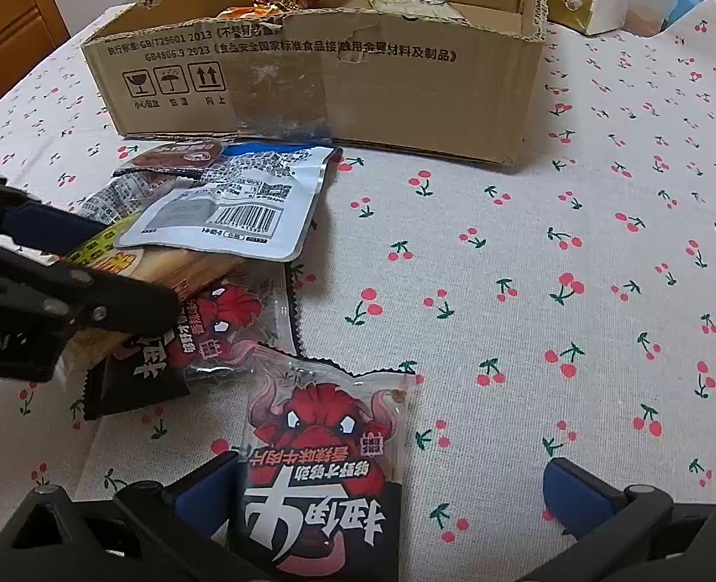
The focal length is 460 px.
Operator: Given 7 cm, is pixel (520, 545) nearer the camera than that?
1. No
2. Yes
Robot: 1
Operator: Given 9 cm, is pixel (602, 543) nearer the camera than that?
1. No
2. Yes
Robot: 2
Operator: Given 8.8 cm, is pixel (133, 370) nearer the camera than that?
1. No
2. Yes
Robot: 1
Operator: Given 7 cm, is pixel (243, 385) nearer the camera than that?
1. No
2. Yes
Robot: 1
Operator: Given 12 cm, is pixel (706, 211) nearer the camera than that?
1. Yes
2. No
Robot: 2
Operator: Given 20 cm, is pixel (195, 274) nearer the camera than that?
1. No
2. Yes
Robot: 2
